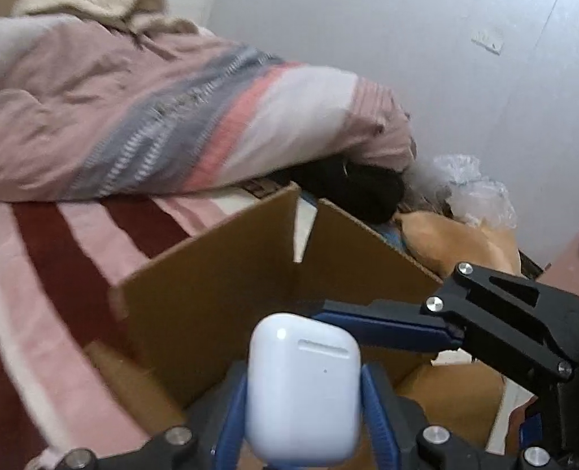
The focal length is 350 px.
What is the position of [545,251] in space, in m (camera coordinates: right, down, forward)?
(1.454, 0.044, 1.577)

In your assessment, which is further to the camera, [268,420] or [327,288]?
[327,288]

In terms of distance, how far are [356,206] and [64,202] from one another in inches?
18.34

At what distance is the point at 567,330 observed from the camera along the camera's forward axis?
10.2 cm

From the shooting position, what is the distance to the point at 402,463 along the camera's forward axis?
0.062 metres

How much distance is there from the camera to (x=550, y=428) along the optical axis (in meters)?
0.084

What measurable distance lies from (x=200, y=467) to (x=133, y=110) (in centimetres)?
56.2

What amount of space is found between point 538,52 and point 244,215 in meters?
1.919

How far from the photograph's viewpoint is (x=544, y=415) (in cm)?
9.1

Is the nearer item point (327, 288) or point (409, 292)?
point (409, 292)

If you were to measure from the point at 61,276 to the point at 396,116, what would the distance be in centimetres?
58.6

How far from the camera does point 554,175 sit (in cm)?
142.7

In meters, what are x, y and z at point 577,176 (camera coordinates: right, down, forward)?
(1.498, -0.374, 1.338)

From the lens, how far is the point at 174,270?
180mm

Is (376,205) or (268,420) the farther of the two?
(376,205)

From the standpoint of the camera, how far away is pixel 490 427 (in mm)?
156

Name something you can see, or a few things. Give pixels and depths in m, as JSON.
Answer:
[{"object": "open cardboard box", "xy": [218, 288], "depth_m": 0.218}, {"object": "white earbud case", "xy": [304, 395], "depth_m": 0.089}]

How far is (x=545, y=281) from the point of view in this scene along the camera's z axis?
1365mm
